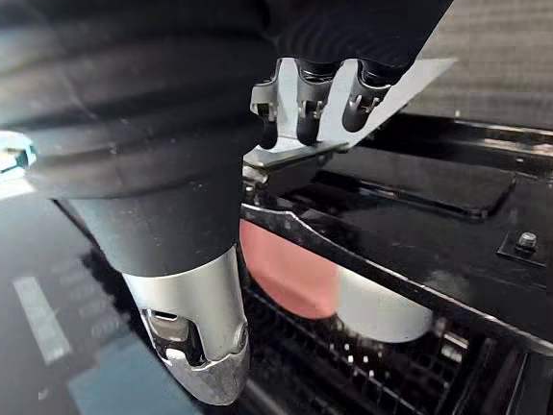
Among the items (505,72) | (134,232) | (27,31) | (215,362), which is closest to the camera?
(27,31)

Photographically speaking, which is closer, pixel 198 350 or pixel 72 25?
pixel 72 25

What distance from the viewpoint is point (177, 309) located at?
7.4cm

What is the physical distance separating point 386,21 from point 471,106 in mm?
647

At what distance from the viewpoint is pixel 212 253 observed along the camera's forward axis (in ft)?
0.225

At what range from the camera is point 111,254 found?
0.231ft

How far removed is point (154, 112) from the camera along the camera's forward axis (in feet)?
0.165

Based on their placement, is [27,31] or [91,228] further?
[91,228]

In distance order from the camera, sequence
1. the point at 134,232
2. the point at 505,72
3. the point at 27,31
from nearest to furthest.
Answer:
the point at 27,31 < the point at 134,232 < the point at 505,72

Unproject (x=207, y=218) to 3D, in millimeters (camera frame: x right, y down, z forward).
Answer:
(-15, 2, 63)

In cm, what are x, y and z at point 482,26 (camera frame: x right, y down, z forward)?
(37.4, -32.9, 53.0)

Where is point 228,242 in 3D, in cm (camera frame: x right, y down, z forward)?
(-1.2, 0.9, 7.2)

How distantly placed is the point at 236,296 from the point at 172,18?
0.216 ft

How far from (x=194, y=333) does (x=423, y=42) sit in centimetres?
9.8

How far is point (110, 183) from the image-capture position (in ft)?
0.185

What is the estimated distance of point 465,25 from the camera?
54.6 cm

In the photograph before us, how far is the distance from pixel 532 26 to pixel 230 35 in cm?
67.7

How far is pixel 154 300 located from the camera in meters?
0.074

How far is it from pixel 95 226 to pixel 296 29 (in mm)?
62

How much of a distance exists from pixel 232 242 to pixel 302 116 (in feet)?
0.507

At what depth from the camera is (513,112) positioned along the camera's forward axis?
0.538 meters

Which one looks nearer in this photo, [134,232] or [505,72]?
[134,232]

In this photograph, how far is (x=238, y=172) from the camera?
6.5cm
